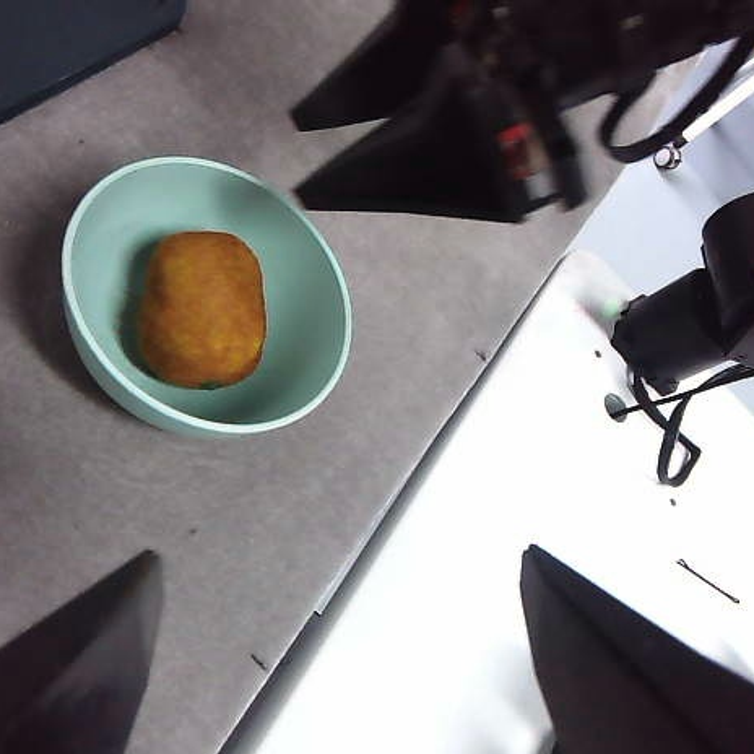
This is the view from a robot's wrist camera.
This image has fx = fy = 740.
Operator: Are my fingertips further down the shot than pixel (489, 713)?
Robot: No.
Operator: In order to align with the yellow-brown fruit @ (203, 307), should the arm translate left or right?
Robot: Left.
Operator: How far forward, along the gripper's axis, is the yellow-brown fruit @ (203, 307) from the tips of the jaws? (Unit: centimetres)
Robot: 19.1 centimetres or so.
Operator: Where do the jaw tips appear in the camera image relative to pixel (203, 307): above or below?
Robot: The jaw tips appear below pixel (203, 307) in the camera image.
